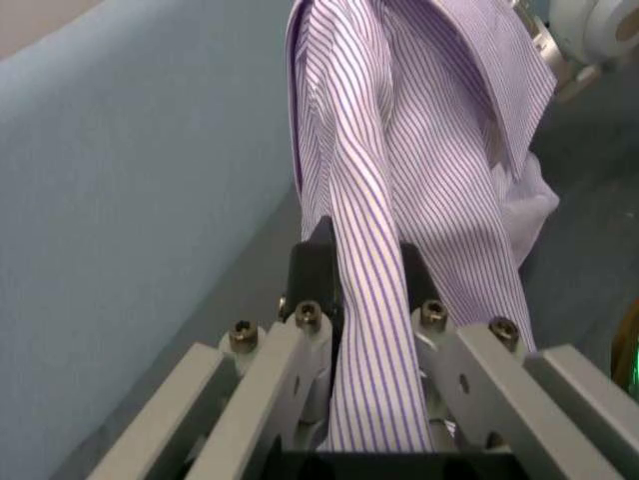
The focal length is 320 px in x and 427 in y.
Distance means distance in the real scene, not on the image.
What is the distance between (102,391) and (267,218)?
379 mm

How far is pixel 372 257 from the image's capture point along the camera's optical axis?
0.10m

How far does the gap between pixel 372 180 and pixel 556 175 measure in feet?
1.71

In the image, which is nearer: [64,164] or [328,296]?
[328,296]

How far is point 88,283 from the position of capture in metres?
0.49

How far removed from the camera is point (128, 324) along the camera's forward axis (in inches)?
21.28

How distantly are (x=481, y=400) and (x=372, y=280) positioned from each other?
0.04 meters

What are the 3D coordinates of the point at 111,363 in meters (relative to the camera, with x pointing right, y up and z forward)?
(-0.339, -0.150, 0.529)

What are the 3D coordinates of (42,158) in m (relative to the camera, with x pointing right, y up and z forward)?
(-0.365, 0.083, 0.426)

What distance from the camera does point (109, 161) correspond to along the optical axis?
0.48 meters

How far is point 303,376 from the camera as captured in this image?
84mm

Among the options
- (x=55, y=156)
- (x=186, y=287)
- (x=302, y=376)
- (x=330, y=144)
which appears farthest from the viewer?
(x=186, y=287)

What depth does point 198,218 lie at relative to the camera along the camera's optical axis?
23.91 inches

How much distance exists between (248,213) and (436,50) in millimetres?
564

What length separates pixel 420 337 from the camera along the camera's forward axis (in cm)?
9.5

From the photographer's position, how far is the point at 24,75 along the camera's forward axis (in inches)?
16.73

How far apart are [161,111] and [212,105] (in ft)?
0.31

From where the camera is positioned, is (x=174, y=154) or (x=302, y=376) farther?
(x=174, y=154)

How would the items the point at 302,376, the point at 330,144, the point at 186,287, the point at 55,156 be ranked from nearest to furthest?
1. the point at 302,376
2. the point at 330,144
3. the point at 55,156
4. the point at 186,287

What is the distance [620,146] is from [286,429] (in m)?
0.65

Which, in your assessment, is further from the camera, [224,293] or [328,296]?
[224,293]

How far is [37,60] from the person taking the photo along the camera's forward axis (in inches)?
17.25

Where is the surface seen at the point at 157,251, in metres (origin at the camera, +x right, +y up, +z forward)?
(-0.276, -0.013, 0.559)
